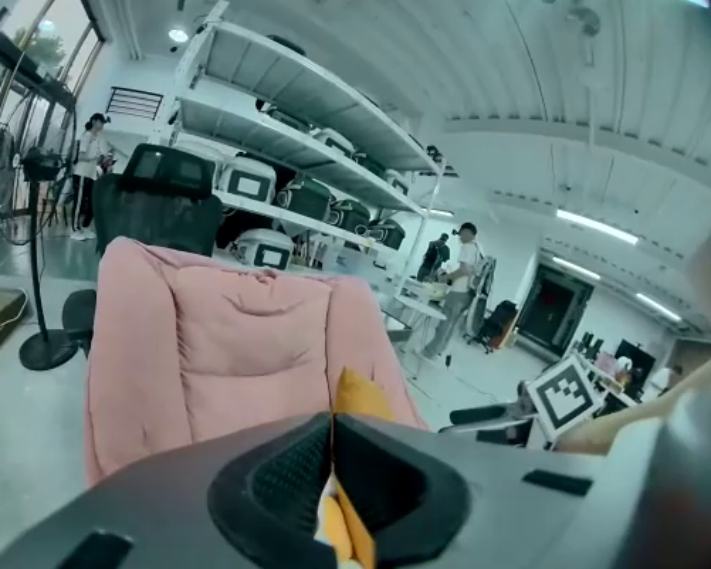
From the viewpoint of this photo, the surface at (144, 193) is 555 mm away.
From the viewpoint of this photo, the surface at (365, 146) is 1831 mm away.
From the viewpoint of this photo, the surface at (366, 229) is 1759 mm away.
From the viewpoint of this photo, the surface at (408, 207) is 1882 mm away.
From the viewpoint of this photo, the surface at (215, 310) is 347 mm away.
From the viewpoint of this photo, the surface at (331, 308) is 580 mm away.
